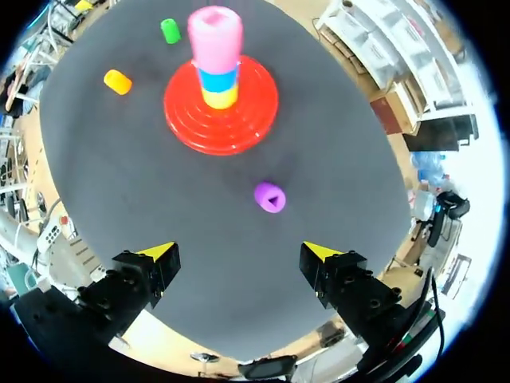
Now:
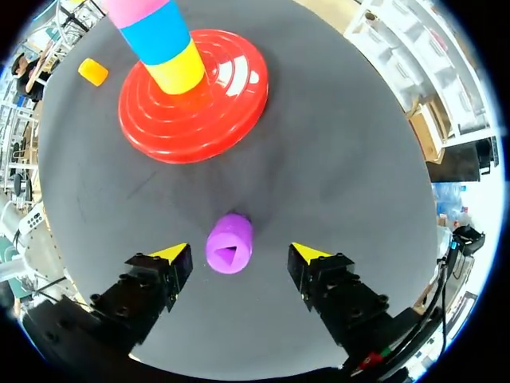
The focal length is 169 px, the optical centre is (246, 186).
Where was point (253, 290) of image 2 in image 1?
[280, 230]
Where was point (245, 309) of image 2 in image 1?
[276, 247]
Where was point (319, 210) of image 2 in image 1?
[313, 173]
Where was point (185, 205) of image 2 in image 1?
[232, 179]
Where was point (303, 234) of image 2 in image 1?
[306, 189]
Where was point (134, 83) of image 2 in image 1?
[176, 95]
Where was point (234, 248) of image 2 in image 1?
[276, 196]
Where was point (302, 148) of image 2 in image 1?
[300, 136]
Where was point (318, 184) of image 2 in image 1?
[311, 158]
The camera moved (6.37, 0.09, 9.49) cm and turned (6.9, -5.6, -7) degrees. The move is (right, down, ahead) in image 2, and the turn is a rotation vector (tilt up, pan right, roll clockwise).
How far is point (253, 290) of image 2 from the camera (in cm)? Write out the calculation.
Same point in image 1: (280, 230)
Lens distortion: too large to triangulate
Estimated depth ≈ 15.8 cm
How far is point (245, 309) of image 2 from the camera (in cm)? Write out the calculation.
Same point in image 1: (276, 247)
Lens distortion: too large to triangulate
Estimated depth ≈ 15.8 cm
